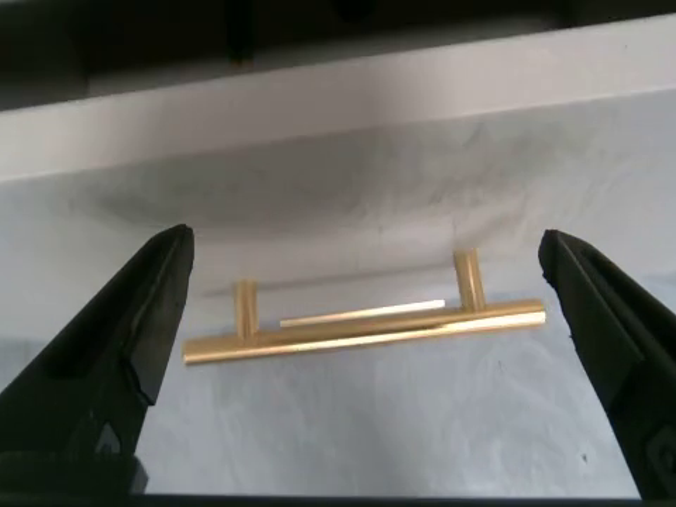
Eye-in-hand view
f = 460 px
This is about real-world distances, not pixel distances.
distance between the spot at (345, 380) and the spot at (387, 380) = 2.2 inches.
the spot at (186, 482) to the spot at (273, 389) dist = 6.5 inches.
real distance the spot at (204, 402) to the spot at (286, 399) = 4.5 inches.
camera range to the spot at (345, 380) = 23.9 inches.
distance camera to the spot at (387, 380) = 23.6 inches.
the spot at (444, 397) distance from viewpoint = 23.1 inches.
